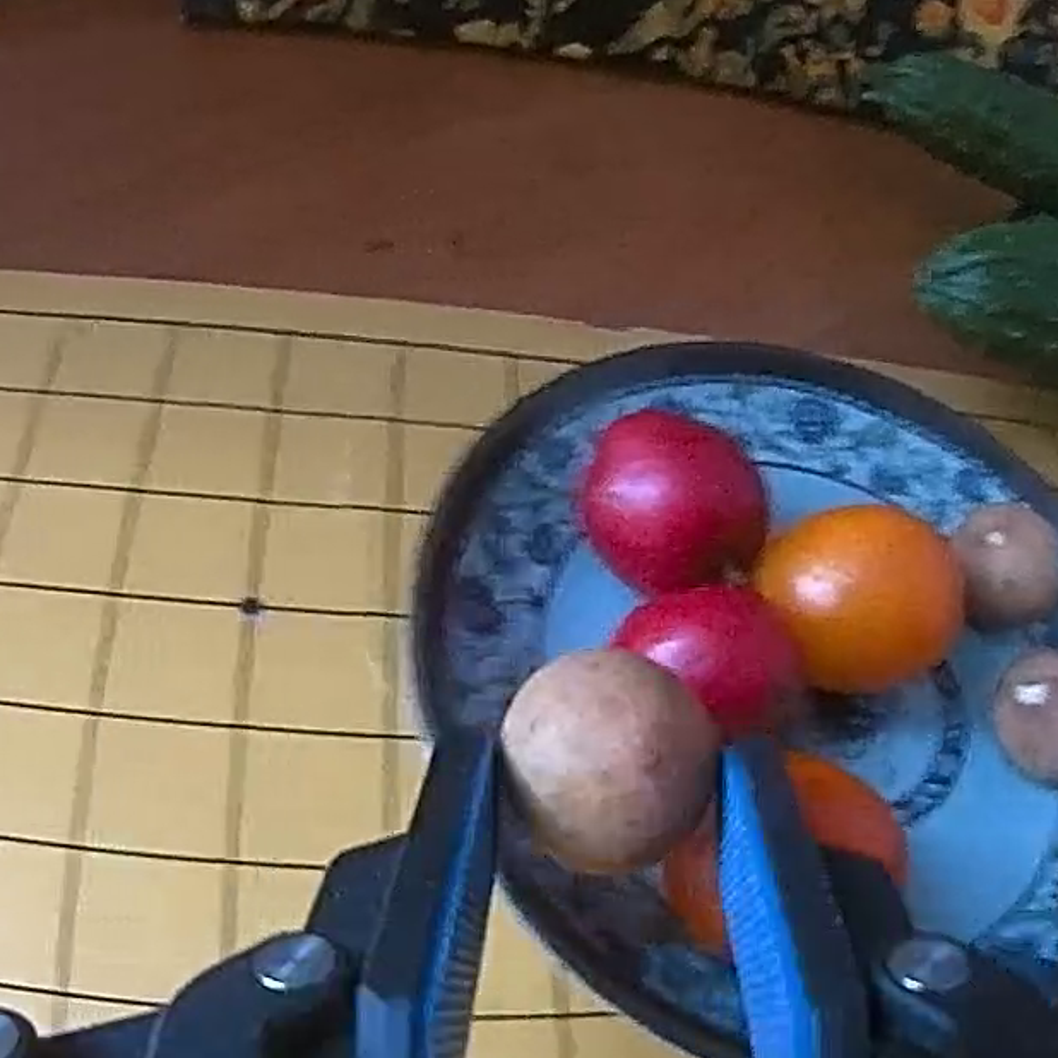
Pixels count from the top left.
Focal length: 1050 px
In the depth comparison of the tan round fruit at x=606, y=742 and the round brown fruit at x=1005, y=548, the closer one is the tan round fruit.
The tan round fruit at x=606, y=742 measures 1.0 inches across.
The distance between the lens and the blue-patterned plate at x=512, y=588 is 6.8 inches.
